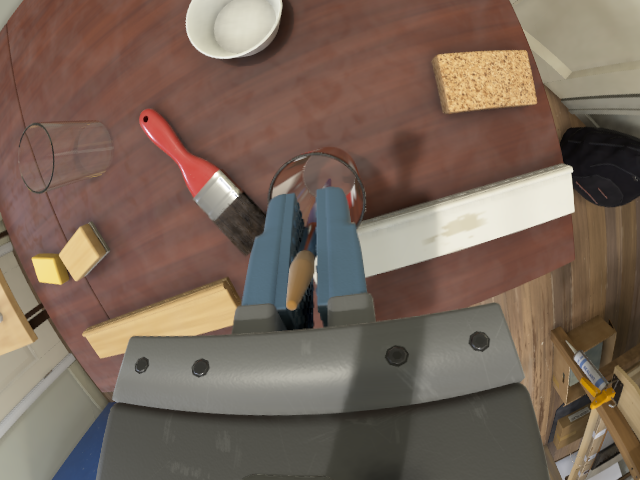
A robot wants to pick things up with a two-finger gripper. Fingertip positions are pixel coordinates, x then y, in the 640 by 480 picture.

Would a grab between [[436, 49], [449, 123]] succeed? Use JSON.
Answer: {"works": false, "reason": "off_balance"}

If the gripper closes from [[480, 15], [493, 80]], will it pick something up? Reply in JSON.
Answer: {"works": false, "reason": "finger_hits_object"}

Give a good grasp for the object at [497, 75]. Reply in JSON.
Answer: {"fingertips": [[474, 46], [489, 118]]}

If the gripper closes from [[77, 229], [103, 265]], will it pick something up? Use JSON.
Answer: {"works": true}

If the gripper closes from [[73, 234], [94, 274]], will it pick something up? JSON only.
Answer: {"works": true}

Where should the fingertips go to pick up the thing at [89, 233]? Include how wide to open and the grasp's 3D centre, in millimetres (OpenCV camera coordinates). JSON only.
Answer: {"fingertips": [[74, 230], [100, 270]], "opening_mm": 77, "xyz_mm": [-363, 17, 401]}

